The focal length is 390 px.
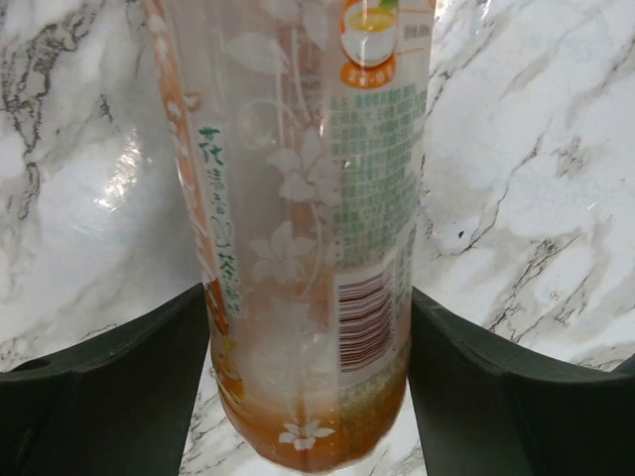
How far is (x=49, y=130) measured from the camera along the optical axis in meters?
0.116

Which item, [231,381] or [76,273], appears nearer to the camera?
[231,381]

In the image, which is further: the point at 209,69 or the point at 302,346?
the point at 302,346

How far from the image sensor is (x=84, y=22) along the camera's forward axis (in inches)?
4.14

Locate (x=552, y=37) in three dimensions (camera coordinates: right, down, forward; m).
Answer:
(0.078, -0.069, 0.129)

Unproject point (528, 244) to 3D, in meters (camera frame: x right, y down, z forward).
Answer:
(0.092, 0.001, 0.170)

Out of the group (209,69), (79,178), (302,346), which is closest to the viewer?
(209,69)

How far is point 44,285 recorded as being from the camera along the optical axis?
0.460 ft

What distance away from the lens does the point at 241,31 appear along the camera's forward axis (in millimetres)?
64

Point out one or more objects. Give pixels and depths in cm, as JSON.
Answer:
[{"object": "bottle", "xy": [308, 248], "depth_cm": 8.1}]

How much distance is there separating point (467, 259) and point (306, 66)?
0.127 m

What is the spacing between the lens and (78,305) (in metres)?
0.147

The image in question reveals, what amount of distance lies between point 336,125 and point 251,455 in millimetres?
197

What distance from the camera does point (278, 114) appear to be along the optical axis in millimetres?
70

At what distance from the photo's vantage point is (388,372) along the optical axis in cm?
10.8

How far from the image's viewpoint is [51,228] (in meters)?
0.131

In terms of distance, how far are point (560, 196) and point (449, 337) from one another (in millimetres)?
104

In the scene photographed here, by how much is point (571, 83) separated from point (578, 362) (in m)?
0.159
